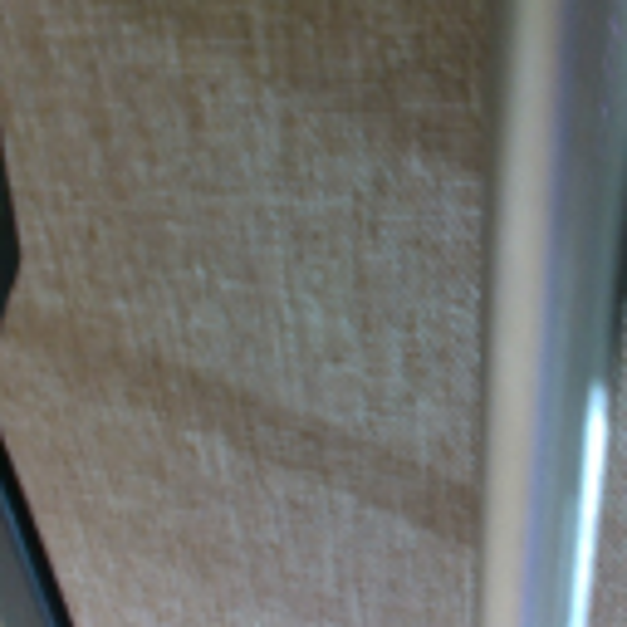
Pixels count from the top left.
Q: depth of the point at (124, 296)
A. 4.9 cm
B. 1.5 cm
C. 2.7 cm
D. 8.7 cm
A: D
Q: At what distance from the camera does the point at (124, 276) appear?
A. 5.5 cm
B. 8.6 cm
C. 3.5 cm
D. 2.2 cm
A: B
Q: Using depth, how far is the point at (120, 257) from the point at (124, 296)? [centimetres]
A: 0.5 cm
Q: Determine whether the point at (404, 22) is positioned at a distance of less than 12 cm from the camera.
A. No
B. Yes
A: B
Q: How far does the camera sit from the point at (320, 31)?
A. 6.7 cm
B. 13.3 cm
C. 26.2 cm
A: A
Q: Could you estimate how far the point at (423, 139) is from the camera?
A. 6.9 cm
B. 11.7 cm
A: A
